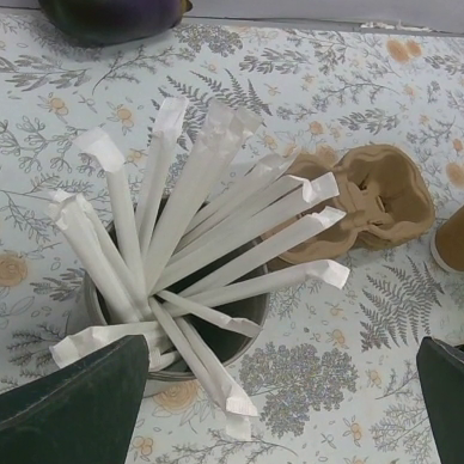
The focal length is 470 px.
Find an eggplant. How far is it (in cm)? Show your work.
Pixel: (96, 23)
Endpoints: (52, 22), (178, 22)
Apparent size = 178 - 52 = 126 px
Actual size ≈ 12.0 cm
Depth = focal length × actual size / apparent size = 470 × 12.0 / 126 = 44.8 cm
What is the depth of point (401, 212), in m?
0.520
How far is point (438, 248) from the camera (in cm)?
59.1
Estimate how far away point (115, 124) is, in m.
0.439
